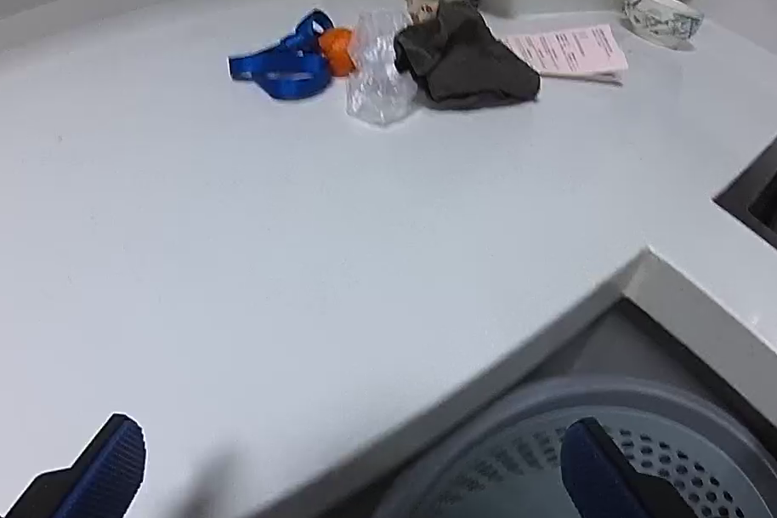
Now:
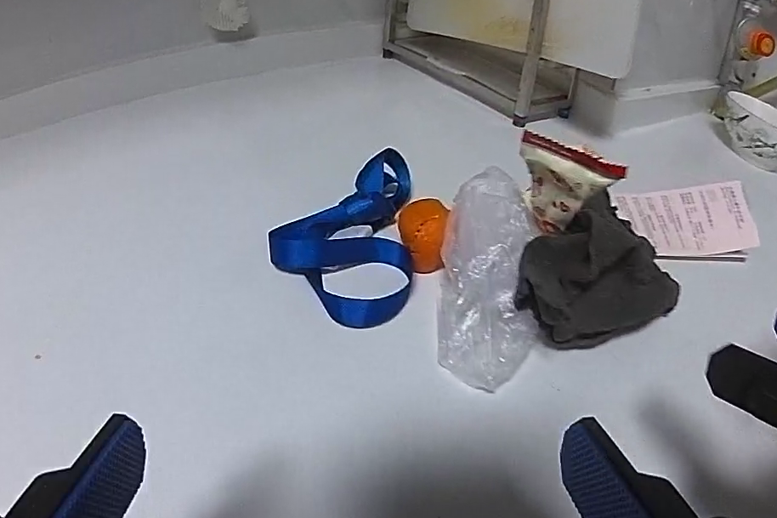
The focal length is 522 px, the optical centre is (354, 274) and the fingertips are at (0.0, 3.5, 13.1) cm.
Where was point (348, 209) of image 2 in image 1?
[286, 43]
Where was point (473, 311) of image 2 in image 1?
[369, 79]
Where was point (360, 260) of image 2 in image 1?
[293, 67]
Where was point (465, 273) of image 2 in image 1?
[362, 58]
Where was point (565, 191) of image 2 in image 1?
out of view
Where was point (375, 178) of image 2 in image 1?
[306, 29]
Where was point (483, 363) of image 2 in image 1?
[377, 107]
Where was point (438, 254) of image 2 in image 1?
[348, 59]
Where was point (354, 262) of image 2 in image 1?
[288, 68]
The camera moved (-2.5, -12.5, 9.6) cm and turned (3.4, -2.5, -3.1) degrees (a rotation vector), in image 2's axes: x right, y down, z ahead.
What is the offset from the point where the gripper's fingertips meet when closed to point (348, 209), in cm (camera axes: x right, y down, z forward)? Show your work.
In image 1: (286, 43)
Lens distortion: too large to triangulate
Estimated depth: about 29.4 cm
Right of the camera = (x - centre x) * depth / focal length = (348 - 354) * 29.4 / 522 = -0.3 cm
Down from the camera = (y - centre y) * depth / focal length = (209 - 274) * 29.4 / 522 = -3.7 cm
From the fingertips = (right, down, depth) - fingertips = (-0.3, -3.7, 29.4) - (0.0, 3.5, 13.1) = (-0.3, -7.2, 16.3) cm
Between the fingers? no
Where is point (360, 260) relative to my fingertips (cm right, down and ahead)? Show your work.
In image 1: (293, 67)
Lens distortion: too large to triangulate
Estimated depth: about 27.6 cm
Right of the camera = (x - centre x) * depth / focal length = (360 - 354) * 27.6 / 522 = 0.3 cm
Down from the camera = (y - centre y) * depth / focal length = (260 - 274) * 27.6 / 522 = -0.7 cm
From the fingertips = (right, down, depth) - fingertips = (0.3, -0.7, 27.6) - (0.0, 3.5, 13.1) = (0.3, -4.2, 14.5) cm
Between the fingers? no
